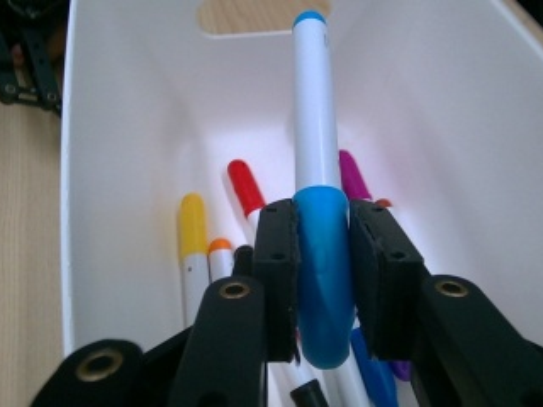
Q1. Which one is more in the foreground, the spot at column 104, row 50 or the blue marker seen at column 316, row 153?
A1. blue marker seen at column 316, row 153

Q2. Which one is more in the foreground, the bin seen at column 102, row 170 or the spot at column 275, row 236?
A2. spot at column 275, row 236

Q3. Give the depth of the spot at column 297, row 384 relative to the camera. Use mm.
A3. 199

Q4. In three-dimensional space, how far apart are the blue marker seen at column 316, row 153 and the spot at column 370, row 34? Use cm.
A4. 14.9

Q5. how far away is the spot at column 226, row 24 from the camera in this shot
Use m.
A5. 0.363

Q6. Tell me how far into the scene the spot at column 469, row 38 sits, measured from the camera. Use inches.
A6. 7.1

